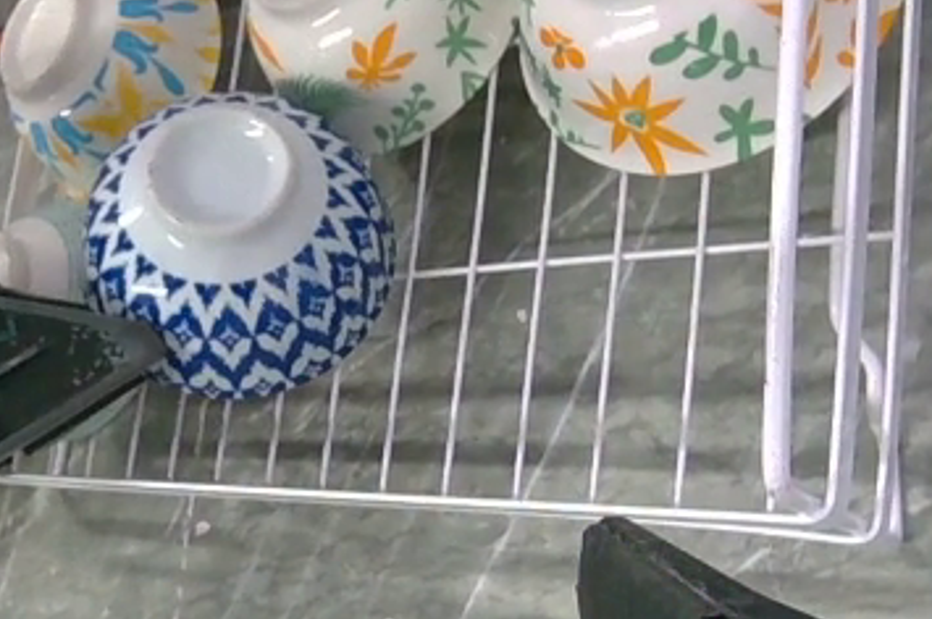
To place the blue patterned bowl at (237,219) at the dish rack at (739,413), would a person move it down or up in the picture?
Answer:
Down
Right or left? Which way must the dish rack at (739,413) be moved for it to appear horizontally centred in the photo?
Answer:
Left
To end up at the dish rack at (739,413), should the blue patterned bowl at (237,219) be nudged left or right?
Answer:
Right
